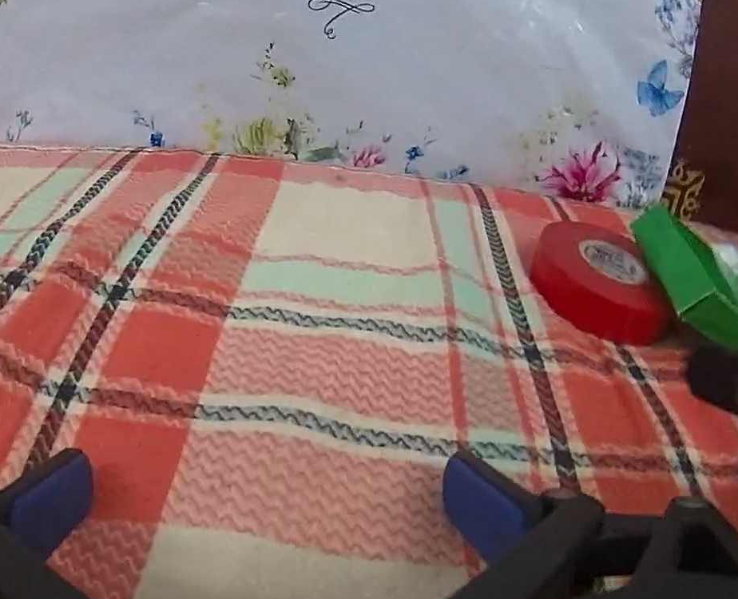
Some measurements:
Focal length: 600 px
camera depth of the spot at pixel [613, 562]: 79 millimetres
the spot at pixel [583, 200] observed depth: 365 millimetres
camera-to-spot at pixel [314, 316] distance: 199 millimetres
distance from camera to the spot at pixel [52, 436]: 137 millimetres
